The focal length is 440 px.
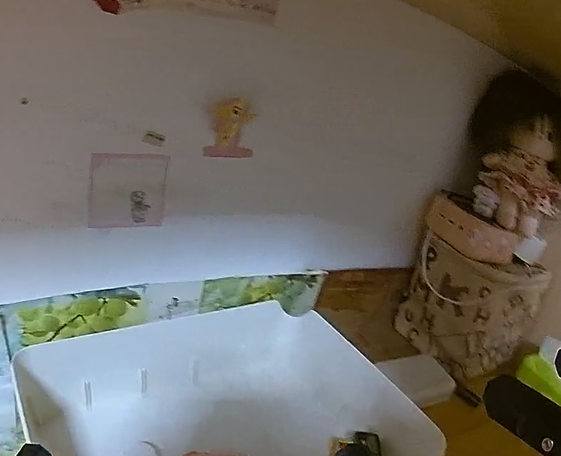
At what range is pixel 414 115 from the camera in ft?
1.683

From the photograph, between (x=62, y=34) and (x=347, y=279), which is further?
(x=347, y=279)

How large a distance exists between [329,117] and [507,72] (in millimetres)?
337

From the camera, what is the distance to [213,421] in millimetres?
399

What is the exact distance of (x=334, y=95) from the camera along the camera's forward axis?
0.447 meters

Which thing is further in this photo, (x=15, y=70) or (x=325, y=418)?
(x=325, y=418)

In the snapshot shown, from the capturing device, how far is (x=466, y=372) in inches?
21.57

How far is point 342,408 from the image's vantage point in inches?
16.80

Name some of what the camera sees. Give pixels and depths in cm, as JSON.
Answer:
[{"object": "white bin", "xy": [395, 420], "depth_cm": 36.9}]

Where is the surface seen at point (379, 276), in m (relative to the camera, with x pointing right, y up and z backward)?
(0.137, -0.061, -0.594)

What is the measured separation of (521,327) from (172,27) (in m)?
0.591

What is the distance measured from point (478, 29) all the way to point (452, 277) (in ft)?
1.106

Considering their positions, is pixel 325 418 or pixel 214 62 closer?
pixel 214 62

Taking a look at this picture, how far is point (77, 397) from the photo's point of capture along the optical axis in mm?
363

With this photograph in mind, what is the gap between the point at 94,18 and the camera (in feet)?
0.996

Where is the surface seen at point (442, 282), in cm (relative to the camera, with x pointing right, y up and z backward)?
(21.6, -6.1, -55.4)

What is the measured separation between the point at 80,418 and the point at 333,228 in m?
0.348

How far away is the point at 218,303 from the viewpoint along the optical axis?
1.549ft
